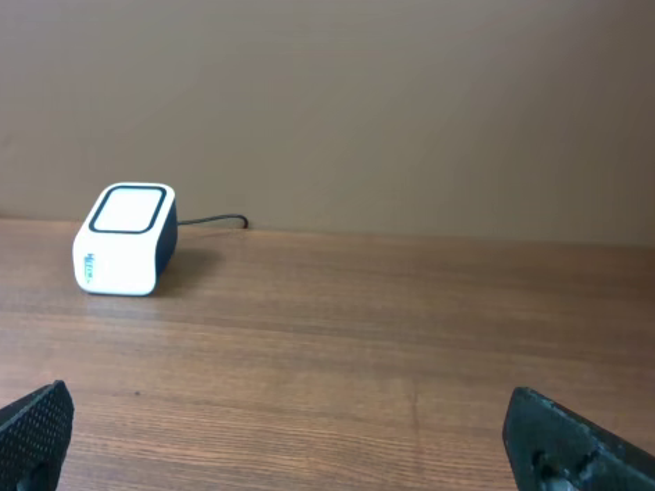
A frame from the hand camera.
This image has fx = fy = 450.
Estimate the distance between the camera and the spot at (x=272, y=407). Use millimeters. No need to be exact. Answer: Approx. 338mm.
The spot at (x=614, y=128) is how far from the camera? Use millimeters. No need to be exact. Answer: Approx. 566mm.
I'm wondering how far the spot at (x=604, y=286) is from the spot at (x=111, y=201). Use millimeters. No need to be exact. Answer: Approx. 566mm.
